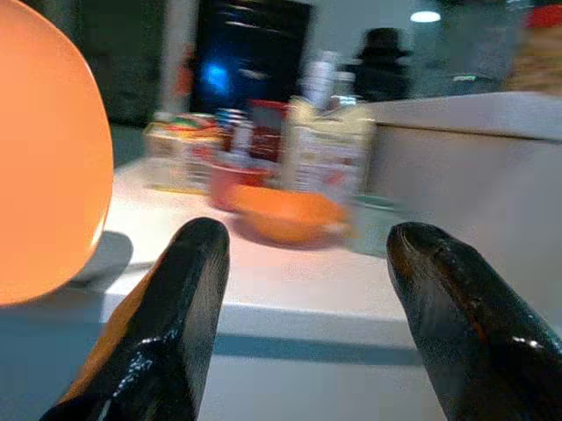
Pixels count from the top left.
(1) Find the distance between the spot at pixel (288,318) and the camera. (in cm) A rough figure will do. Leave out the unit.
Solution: 35
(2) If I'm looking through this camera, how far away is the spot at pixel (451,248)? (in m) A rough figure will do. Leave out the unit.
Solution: 0.08
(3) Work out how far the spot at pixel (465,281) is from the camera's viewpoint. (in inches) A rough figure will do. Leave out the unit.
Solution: 3
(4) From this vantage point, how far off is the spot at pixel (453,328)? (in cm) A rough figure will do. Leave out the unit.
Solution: 7
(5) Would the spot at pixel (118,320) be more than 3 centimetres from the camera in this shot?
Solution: yes
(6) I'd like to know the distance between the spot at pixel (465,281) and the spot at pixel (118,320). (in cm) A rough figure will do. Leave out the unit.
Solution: 6
